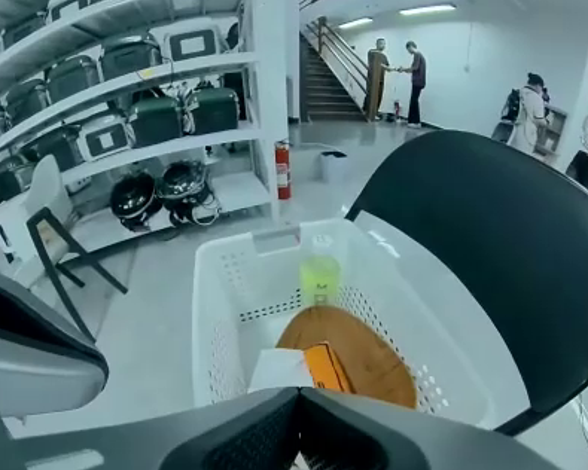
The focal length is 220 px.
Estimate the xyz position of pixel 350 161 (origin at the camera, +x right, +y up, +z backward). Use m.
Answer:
(0.593, 0.795, -2.361)

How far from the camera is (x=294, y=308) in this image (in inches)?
17.89

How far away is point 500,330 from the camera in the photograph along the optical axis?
18.7 centimetres

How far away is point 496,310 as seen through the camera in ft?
0.653

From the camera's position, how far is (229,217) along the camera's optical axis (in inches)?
64.93

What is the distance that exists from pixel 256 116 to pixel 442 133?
1535mm

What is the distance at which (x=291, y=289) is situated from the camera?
0.422 metres

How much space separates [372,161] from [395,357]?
242.6 centimetres

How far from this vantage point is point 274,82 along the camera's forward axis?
146.3 cm

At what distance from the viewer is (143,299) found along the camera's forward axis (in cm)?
105.2

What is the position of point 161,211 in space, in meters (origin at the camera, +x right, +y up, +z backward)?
(-0.893, 0.179, -1.425)

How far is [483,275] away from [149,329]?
120.8cm

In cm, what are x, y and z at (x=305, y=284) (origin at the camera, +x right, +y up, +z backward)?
(1.9, -7.8, -34.4)

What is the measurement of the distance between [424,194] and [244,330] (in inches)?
16.13

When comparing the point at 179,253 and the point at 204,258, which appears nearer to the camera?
the point at 204,258

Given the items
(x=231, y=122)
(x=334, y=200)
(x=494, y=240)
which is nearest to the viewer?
(x=494, y=240)

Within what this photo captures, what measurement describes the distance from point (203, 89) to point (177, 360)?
4.615 feet

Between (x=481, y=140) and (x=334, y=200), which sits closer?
(x=481, y=140)

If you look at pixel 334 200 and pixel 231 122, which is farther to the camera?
pixel 334 200

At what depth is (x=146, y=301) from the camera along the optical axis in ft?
3.419

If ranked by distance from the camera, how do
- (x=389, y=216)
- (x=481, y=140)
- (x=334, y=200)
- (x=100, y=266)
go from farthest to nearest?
(x=334, y=200) → (x=100, y=266) → (x=389, y=216) → (x=481, y=140)

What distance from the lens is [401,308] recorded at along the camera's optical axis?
259 mm

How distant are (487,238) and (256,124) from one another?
1.630m
